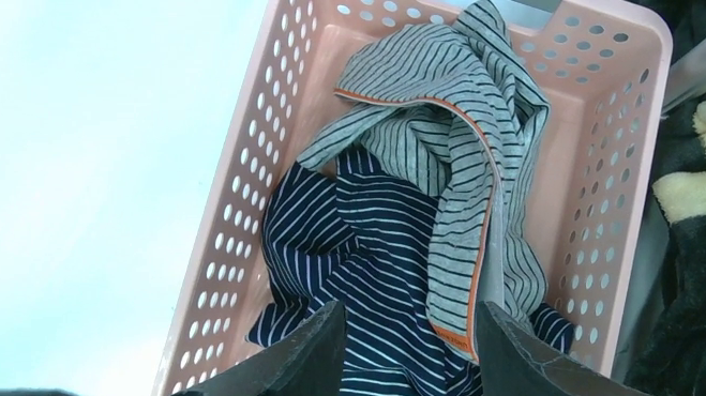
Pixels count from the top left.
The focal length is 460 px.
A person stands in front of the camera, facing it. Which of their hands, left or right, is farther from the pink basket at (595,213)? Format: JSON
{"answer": "right"}
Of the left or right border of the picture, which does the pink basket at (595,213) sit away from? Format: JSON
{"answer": "left"}
